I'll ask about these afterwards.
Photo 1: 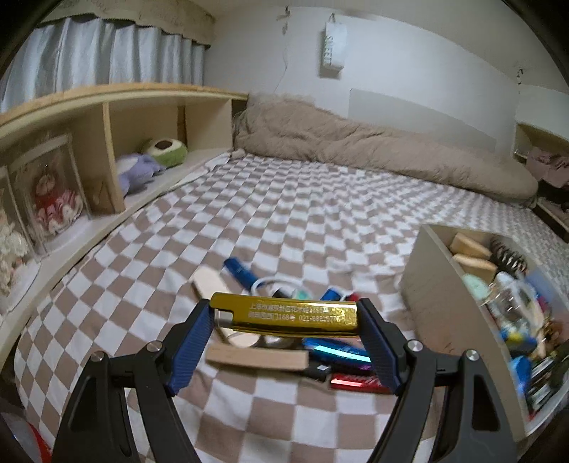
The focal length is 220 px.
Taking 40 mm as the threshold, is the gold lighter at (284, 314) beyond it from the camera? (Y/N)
Y

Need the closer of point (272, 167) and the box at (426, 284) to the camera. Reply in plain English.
The box at (426, 284) is in front.

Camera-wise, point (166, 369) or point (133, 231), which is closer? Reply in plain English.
Point (166, 369) sits closer.

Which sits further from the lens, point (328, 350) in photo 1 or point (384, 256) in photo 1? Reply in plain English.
Point (384, 256) in photo 1 is the farther one.

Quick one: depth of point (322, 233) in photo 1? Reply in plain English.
Roughly 442 mm.

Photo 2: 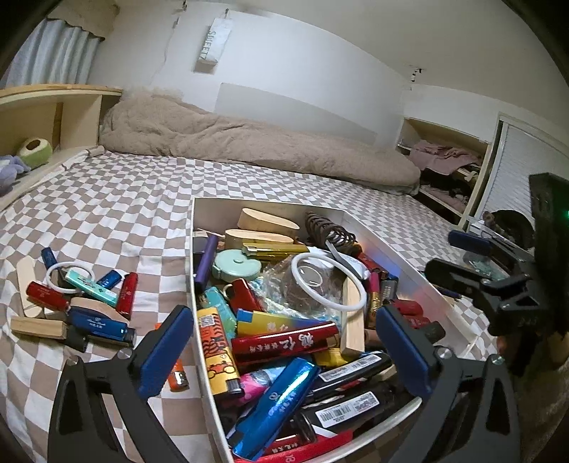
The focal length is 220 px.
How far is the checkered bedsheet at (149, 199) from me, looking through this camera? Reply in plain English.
467 mm, roughly.

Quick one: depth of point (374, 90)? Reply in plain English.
Approximately 1198 mm.

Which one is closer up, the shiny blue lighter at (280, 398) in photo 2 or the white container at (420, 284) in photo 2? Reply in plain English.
The shiny blue lighter is closer.

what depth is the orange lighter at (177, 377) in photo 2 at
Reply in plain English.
Depth: 163 mm.

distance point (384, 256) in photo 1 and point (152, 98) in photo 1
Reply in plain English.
About 687 mm, straight-line.

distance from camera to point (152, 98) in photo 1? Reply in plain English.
Roughly 416 mm.

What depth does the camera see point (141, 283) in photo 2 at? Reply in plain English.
The depth is 258 mm.

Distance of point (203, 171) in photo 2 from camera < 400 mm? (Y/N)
N

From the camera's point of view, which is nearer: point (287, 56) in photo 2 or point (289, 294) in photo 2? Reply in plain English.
That's point (289, 294) in photo 2.

